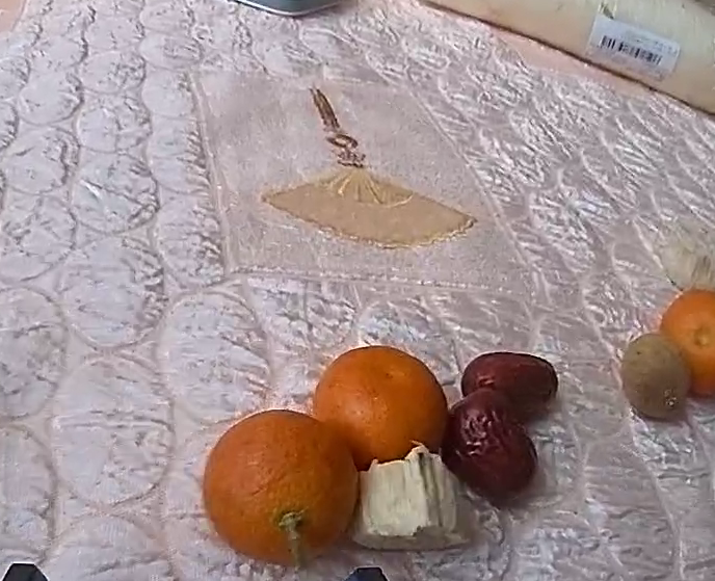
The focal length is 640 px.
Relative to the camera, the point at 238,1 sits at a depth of thirty-five centimetres.
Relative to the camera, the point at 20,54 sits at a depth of twenty-seven centimetres.
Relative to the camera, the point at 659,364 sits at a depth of eighteen centimetres.
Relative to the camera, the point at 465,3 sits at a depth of thirty-eight centimetres.
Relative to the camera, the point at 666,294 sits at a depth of twenty-four centimetres.
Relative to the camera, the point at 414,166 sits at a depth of twenty-five centimetres.
